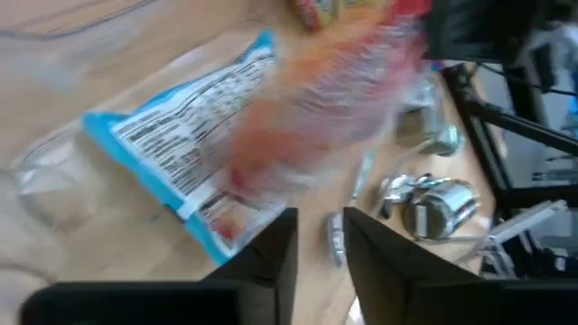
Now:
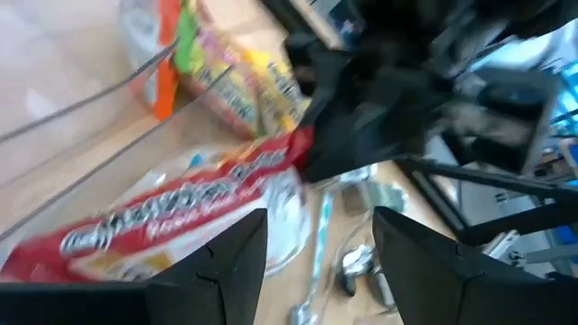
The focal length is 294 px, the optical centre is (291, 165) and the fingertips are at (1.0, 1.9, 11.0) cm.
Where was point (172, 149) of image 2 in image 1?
[237, 22]
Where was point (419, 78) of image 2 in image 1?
out of view
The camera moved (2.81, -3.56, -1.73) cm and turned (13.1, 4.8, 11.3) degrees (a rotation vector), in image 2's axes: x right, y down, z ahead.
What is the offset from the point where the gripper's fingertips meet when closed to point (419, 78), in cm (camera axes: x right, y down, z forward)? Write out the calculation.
Same point in image 1: out of view, so can't triangulate
Depth ≈ 15.2 cm
Right of the camera = (x - centre x) × depth / focal length = (419 - 291) × 15.2 / 294 = 6.6 cm
Down from the camera = (y - centre y) × depth / focal length = (78 - 165) × 15.2 / 294 = -4.5 cm
Offset = (right, down, depth) - fingertips = (6.6, -4.5, 15.2) - (1.0, 1.9, 11.0) = (5.6, -6.4, 4.2) cm
Between the fingers? no
